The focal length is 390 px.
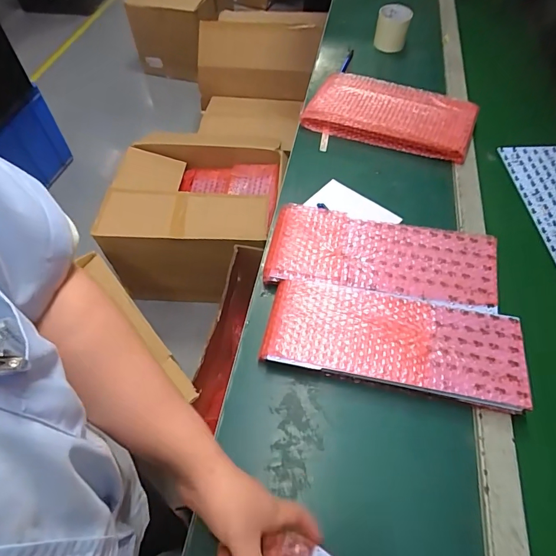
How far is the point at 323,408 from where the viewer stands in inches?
18.87

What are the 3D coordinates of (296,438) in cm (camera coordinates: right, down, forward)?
(2.2, 18.9, 46.2)

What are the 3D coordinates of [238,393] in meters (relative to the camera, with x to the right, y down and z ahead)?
(-0.049, 0.145, 0.494)

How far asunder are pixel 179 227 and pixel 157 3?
65.39 inches

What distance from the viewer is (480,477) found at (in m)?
0.434

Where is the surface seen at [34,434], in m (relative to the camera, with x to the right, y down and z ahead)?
(-0.115, 0.074, 0.185)

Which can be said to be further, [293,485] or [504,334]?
[504,334]

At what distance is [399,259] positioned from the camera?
1.840 feet

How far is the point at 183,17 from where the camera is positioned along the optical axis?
2.022 metres

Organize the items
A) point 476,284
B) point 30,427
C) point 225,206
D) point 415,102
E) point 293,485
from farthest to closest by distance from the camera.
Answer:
point 225,206
point 415,102
point 476,284
point 293,485
point 30,427

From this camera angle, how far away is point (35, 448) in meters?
0.182

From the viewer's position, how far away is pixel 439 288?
540mm

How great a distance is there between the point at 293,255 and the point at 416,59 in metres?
0.712

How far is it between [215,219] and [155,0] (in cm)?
169.0

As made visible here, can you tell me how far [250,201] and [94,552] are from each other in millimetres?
1065

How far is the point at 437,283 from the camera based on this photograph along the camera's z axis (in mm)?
544

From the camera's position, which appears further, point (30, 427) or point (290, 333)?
point (290, 333)

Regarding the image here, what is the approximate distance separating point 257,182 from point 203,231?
30.3 centimetres

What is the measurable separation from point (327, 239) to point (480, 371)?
263 mm

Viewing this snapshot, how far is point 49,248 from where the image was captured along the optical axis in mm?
288

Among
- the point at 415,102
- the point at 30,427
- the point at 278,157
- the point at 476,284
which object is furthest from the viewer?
the point at 278,157

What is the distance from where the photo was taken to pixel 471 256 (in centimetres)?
55.9

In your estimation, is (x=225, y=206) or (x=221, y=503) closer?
(x=221, y=503)
